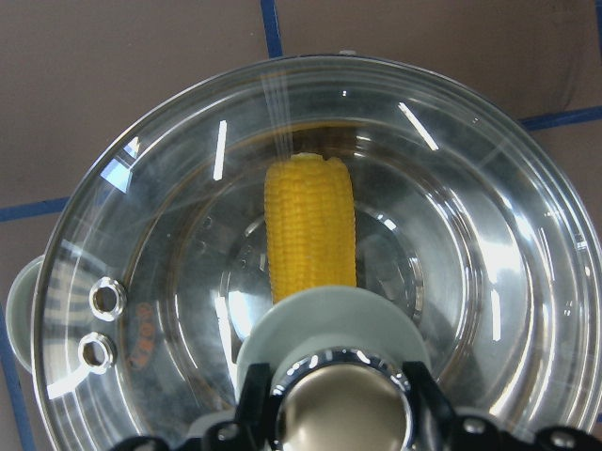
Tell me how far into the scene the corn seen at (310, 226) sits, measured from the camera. about 23.1 centimetres
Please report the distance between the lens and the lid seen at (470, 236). about 25.8 centimetres
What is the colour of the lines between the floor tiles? Blue
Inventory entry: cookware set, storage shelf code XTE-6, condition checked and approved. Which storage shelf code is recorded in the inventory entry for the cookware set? XTE-6
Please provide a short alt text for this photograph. A top-down view of an ear of corn in a metal pan beneath a transparent lid.
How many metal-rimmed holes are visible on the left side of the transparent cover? Two
